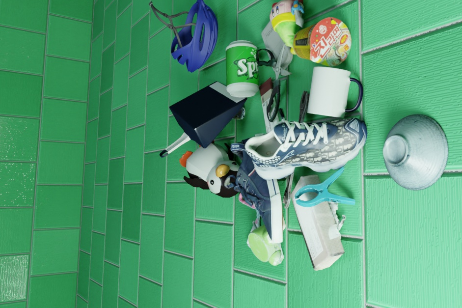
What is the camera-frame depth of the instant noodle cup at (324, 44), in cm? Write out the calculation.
Edge pixels: (292, 43), (351, 43)
True span parallel to the image plane: about 12.9 cm
Span in pixels = 351 - 292 = 59 px
Focal length: about 450 px
Depth = focal length * true span / span in pixels = 450 * 12.9 / 59 = 98.4 cm
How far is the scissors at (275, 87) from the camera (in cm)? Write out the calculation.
Edge pixels: (283, 43), (270, 122)
True span parallel to the image plane: about 20.5 cm
Span in pixels = sqrt((283 - 270)^2 + (122 - 43)^2) = 80 px
Depth = focal length * true span / span in pixels = 450 * 20.5 / 80 = 115.3 cm
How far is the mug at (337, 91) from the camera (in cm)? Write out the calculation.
Edge pixels: (309, 91), (363, 91)
True span parallel to the image plane: about 11.2 cm
Span in pixels = 363 - 309 = 54 px
Depth = focal length * true span / span in pixels = 450 * 11.2 / 54 = 93.3 cm
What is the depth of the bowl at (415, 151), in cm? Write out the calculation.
Edge pixels: (415, 114), (415, 190)
True span parallel to the image plane: about 13.2 cm
Span in pixels = 190 - 114 = 76 px
Depth = focal length * true span / span in pixels = 450 * 13.2 / 76 = 78.2 cm
